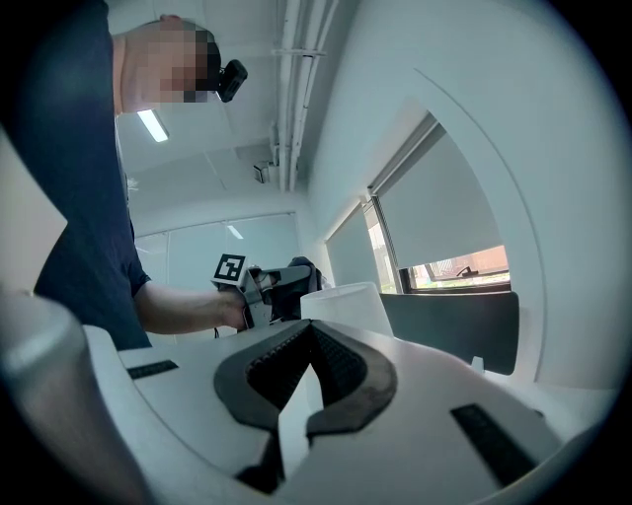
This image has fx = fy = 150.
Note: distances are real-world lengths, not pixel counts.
1. The spot at pixel (241, 207) from the spot at pixel (222, 297), distance? Answer in a sentence.
Measured point to point, the spot at pixel (241, 207) and the spot at pixel (222, 297) are 2814 mm apart.
2. Find any shade and give the pixel.
(340, 306)
3. Compute the norm of the vector from the spot at pixel (263, 173) to the spot at pixel (339, 218). Answer in a sentence.
The actual distance between the spot at pixel (263, 173) and the spot at pixel (339, 218) is close to 1985 mm.
